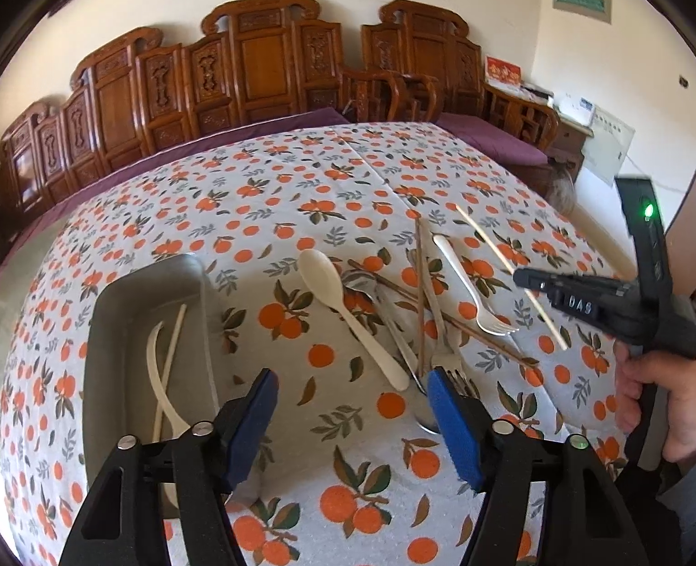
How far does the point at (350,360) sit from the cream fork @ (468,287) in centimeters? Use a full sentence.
The actual distance between the cream fork @ (468,287) and the point at (350,360) is close to 14.1 centimeters.

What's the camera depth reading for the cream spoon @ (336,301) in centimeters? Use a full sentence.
The camera is separated from the cream spoon @ (336,301) by 25.0 centimeters.

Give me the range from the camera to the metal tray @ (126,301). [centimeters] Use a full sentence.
The distance between the lens and the metal tray @ (126,301) is 21.5 centimeters.

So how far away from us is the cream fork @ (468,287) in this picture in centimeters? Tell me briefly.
The cream fork @ (468,287) sits 26.5 centimeters from the camera.

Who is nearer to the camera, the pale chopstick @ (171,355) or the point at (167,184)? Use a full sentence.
Between the point at (167,184) and the pale chopstick @ (171,355), the nearer to the camera turns out to be the pale chopstick @ (171,355).

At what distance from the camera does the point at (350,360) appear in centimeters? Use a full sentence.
The estimated depth of the point at (350,360) from the camera is 21.6 centimeters.

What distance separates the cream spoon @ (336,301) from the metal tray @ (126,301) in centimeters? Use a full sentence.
The 3D distance between the cream spoon @ (336,301) and the metal tray @ (126,301) comes to 21.3 centimeters.

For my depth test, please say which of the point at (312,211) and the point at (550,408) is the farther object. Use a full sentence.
Between the point at (550,408) and the point at (312,211), the one that lies farther from the camera is the point at (312,211).

